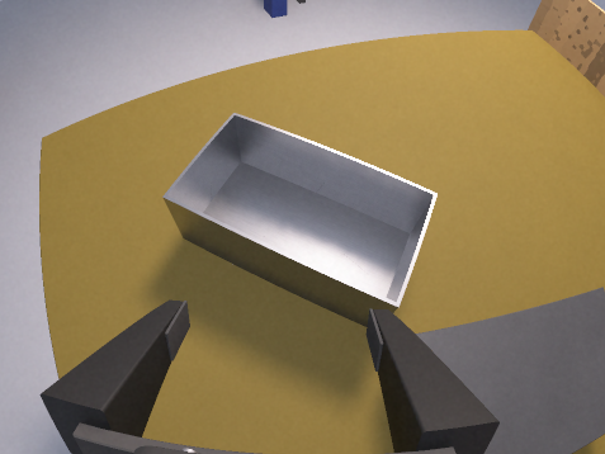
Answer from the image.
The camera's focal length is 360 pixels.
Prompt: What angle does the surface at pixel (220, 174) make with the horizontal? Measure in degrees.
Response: 90

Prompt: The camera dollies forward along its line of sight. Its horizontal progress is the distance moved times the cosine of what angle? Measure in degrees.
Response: 60

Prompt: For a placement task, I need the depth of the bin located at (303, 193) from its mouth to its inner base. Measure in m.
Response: 0.069

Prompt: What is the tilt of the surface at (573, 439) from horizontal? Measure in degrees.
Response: 0

